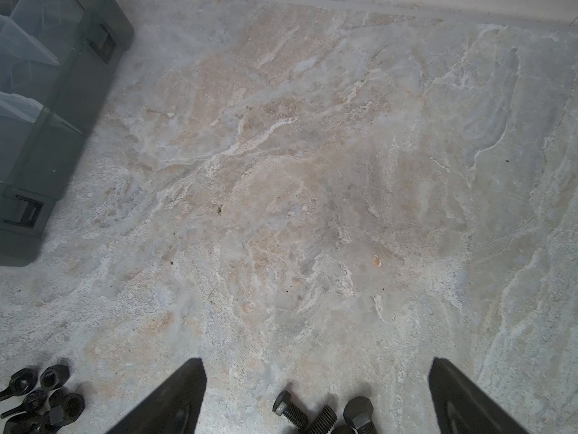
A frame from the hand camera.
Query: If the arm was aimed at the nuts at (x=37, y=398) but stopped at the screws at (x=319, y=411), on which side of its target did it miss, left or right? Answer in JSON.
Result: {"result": "right"}
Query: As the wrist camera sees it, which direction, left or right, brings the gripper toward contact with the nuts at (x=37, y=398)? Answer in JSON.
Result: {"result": "left"}
